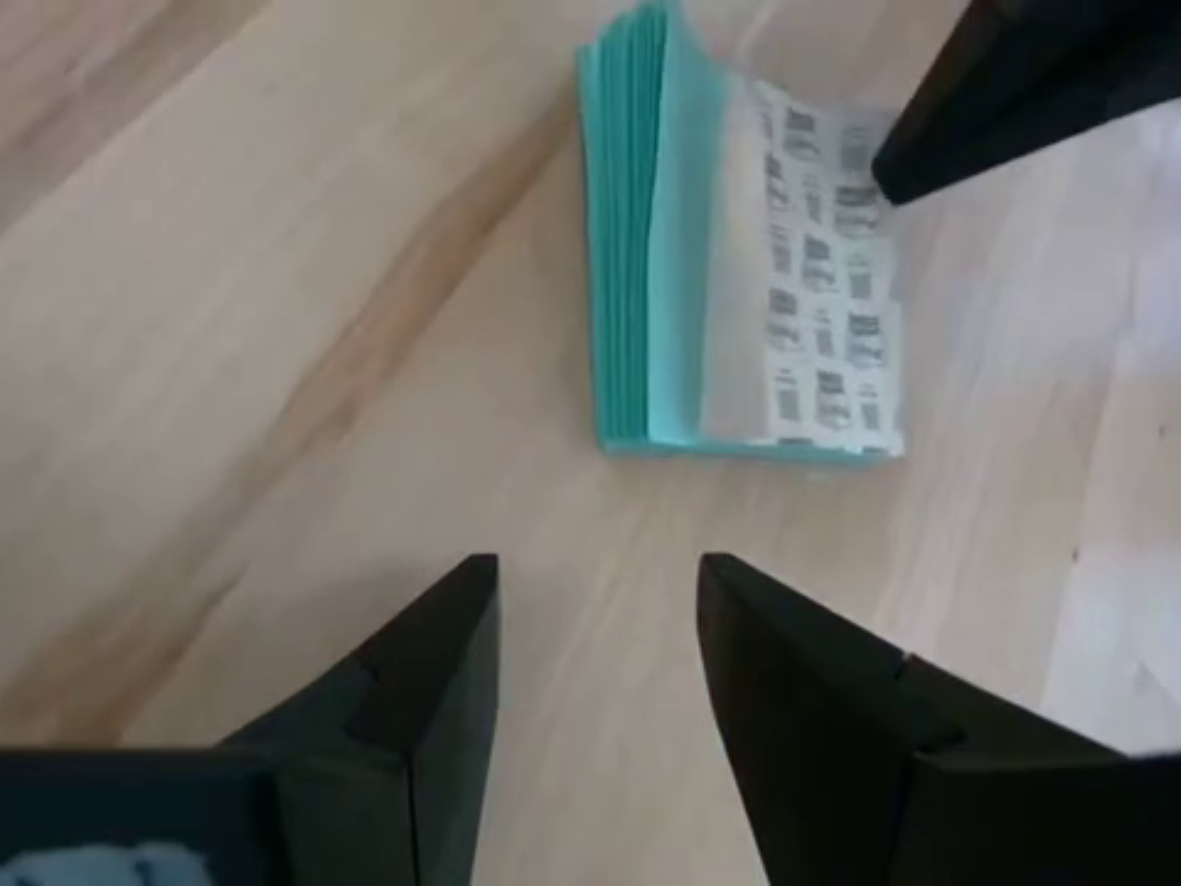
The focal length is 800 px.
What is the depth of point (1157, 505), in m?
0.261
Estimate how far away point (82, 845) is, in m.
0.036
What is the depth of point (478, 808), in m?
0.088
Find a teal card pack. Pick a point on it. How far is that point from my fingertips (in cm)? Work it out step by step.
Where the fingertips would meet: pixel (596, 581), depth ≈ 10.9 cm
Teal card pack: pixel (744, 308), depth ≈ 14.5 cm
Ahead = object depth − fingertip depth = 14.5 − 10.9 = 3.6 cm
Right of the fingertips ≈ 3.0 cm
Down from the fingertips ≈ -4.4 cm
Straight-line distance = √(ahead² + right² + down²) = √(3.6² + 3.0² + (-4.4)²) = 6.4 cm
